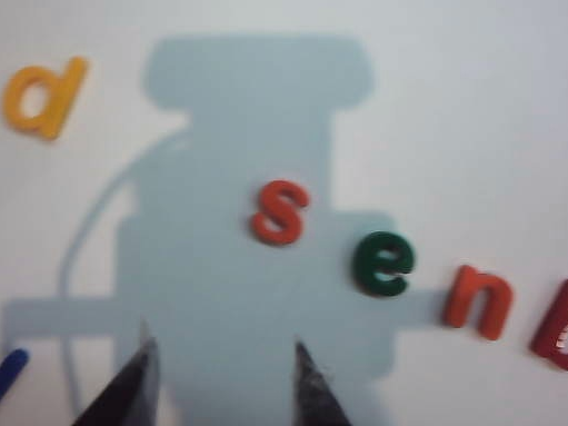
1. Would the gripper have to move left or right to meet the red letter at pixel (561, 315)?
right
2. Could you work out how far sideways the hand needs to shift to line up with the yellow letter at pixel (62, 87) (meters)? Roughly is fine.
left 0.07
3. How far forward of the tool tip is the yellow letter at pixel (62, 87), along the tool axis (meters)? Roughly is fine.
0.11
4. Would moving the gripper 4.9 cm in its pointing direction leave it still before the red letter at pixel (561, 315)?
yes
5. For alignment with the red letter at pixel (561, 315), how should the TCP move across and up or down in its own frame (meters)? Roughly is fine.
right 0.12; down 0.07
